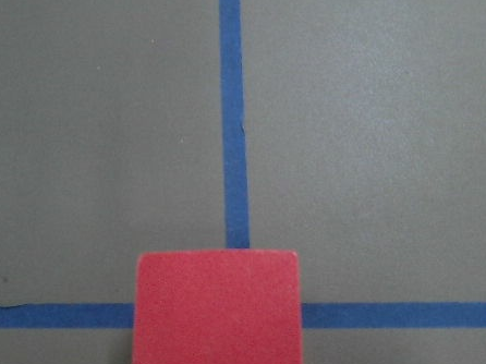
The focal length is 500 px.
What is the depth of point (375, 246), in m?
0.204
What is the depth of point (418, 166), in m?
0.212
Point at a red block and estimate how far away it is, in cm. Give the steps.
Location: (217, 320)
Opposite edges: (134, 335), (300, 335)
Size in pixels = 300 - 134 = 166 px
Actual size ~ 5.0 cm
Depth = focal length * actual size / size in pixels = 500 * 5.0 / 166 = 15.1 cm
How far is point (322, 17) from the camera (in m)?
0.236
